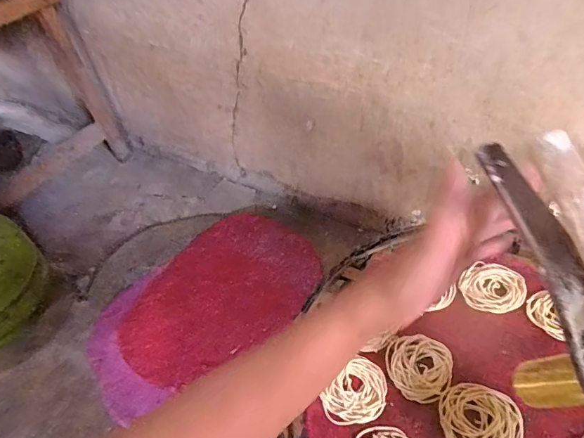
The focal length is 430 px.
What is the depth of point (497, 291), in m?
0.496
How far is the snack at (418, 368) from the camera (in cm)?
44.4
